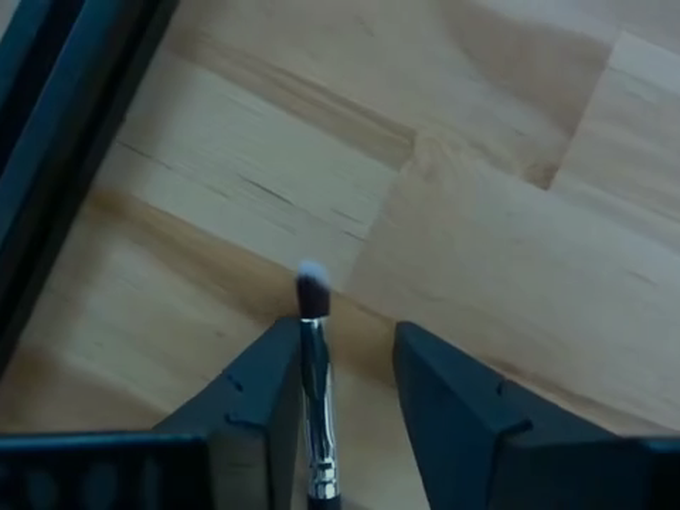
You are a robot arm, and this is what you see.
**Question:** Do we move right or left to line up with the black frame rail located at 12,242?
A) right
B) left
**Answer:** B) left

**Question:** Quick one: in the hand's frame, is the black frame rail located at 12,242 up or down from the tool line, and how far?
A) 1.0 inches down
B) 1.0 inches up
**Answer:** B) 1.0 inches up

